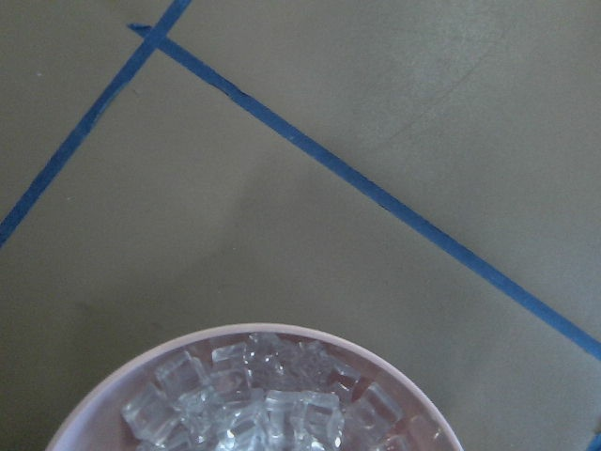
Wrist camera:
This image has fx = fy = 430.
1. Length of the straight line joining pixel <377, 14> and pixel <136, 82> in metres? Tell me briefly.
Close to 0.171 m.
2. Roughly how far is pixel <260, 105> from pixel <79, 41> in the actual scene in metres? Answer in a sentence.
That's roughly 0.127 m.
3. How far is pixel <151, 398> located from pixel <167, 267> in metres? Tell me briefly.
Straight line: 0.083 m.
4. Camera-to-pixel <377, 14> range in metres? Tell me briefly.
About 0.300 m from the camera.
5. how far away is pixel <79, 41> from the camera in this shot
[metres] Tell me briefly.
Roughly 0.288 m from the viewpoint.
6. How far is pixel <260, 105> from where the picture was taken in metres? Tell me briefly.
Close to 0.293 m.
